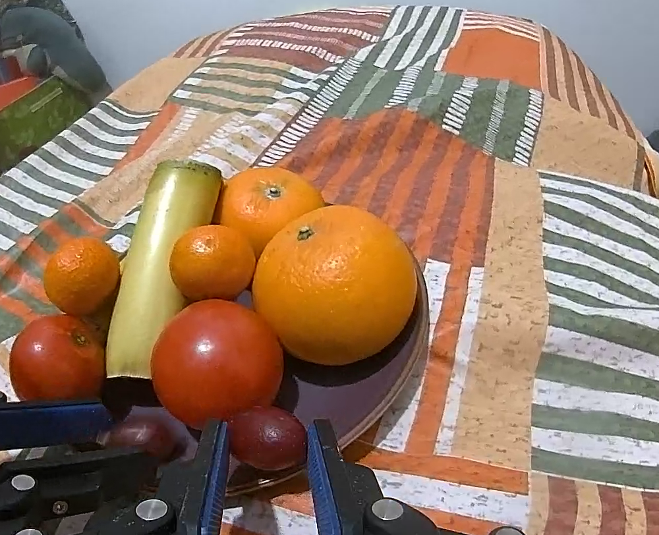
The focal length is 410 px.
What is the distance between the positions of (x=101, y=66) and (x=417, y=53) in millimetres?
1430

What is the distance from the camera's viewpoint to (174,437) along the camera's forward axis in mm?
145

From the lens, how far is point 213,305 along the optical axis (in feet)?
0.47

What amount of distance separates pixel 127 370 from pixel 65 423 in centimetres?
3.5

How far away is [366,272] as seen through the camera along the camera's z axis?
143 millimetres

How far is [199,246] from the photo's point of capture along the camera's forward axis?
6.02 inches

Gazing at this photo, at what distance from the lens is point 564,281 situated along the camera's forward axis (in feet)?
0.64

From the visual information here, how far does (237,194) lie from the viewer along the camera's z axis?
0.20 meters

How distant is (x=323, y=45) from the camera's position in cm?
47.2

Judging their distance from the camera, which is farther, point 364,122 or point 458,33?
point 458,33

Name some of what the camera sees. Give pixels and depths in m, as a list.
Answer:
- dark purple plate (406, 352): 0.154 m
- patchwork striped cloth (604, 292): 0.186 m

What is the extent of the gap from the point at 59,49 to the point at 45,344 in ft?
5.20

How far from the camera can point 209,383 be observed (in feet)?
0.41

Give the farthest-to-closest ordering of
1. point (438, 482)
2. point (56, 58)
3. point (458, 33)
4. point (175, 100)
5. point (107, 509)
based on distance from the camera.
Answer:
point (56, 58) → point (458, 33) → point (175, 100) → point (438, 482) → point (107, 509)

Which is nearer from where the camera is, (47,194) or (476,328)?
(476,328)

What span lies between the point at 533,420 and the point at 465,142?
0.25 meters

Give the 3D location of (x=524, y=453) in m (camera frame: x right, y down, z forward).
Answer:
(0.080, 0.068, 0.136)

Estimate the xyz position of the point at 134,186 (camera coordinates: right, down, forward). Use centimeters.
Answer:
(-17.0, -7.8, 33.1)
